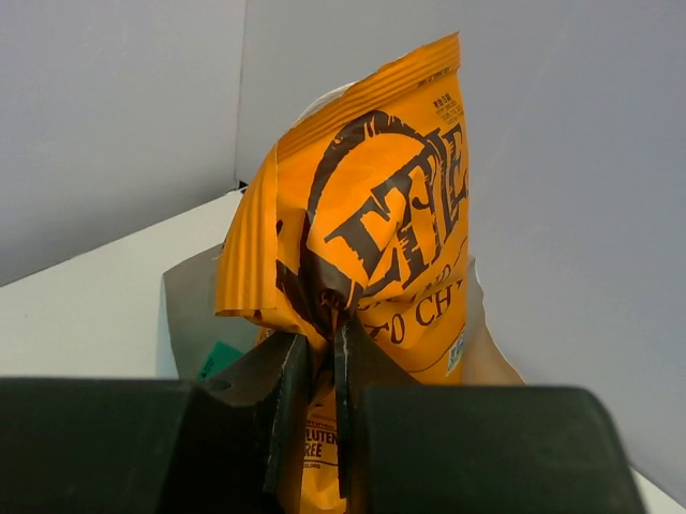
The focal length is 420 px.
how far between point (176,176) and point (326,465)
(Unit: centimeters) Number only. 59.6
how far is it point (656,33) to point (524,466)
(Unit: centimeters) Number only. 42.4
In terms of distance from the camera, does point (285,362) exceed point (326,465)? Return a boolean. false
is point (385,371) closer than 16 cm to the camera
Return a boolean. true
